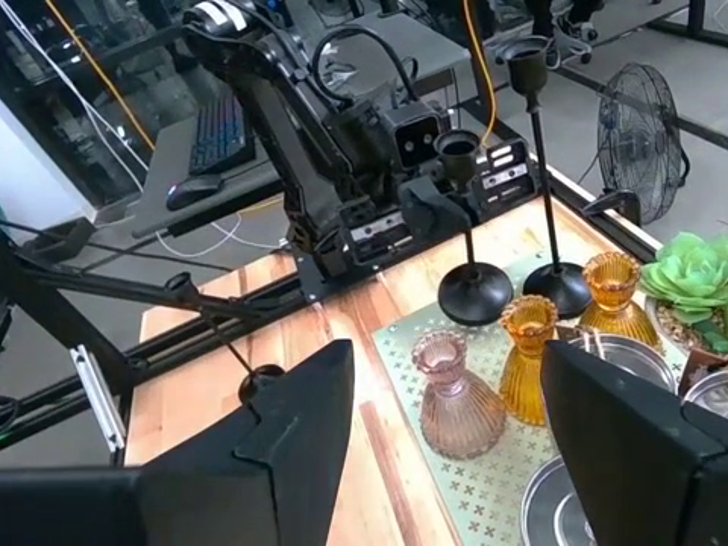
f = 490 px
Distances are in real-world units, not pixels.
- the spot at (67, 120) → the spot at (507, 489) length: 4.1 metres
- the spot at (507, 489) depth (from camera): 0.3 metres
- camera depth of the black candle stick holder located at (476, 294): 0.4 metres
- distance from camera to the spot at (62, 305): 0.7 metres
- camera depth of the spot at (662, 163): 1.8 metres
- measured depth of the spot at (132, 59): 3.5 metres
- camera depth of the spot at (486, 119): 2.7 metres
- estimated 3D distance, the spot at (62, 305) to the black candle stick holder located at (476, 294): 0.6 metres
